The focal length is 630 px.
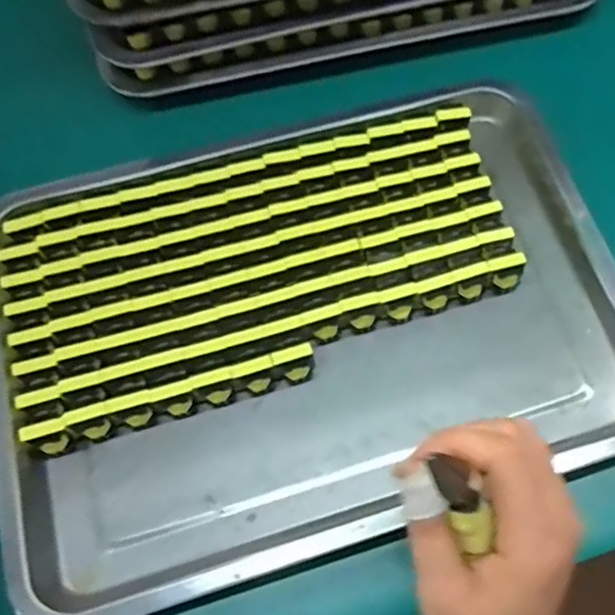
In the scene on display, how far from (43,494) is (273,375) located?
148 millimetres

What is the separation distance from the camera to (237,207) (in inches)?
17.39

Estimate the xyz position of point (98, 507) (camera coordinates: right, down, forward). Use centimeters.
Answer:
(-12.0, 11.8, 37.6)

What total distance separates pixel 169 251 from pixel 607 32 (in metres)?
0.39

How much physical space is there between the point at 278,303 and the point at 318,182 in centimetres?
9.5

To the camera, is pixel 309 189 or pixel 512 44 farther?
pixel 512 44

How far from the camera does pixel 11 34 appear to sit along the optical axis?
1.23 meters

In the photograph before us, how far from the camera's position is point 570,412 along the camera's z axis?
14.13 inches

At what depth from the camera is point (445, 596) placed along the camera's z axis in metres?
0.23

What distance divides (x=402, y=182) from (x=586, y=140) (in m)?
0.22

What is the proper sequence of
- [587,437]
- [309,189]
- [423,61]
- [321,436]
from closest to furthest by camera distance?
[587,437] < [321,436] < [309,189] < [423,61]

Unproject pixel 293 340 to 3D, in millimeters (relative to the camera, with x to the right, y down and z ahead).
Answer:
(-7, 22, 392)

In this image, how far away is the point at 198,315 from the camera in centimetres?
40.7

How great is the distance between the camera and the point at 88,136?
68.2cm

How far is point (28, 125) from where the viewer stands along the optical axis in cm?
64.4

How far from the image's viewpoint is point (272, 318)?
1.316 feet

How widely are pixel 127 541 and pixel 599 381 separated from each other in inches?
11.75

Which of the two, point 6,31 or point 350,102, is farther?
point 6,31

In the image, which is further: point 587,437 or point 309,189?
point 309,189

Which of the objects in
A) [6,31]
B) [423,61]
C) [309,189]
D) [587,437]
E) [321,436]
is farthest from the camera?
[6,31]

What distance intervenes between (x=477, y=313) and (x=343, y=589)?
0.19m

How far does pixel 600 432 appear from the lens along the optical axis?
0.34m

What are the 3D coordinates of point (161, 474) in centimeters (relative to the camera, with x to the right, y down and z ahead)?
(-8.6, 10.2, 38.4)
